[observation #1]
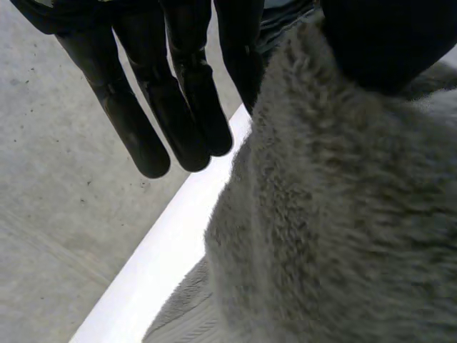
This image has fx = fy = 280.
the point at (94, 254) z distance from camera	57.2 centimeters
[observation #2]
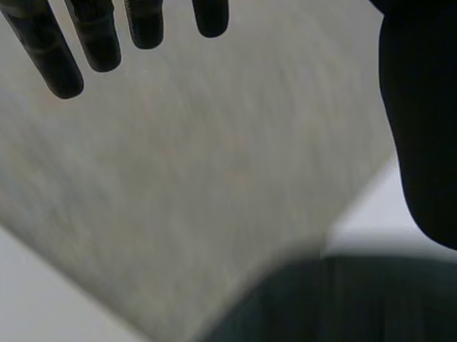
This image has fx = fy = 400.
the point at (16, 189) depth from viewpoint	51.9 centimeters
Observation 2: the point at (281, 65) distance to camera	55.5 centimeters
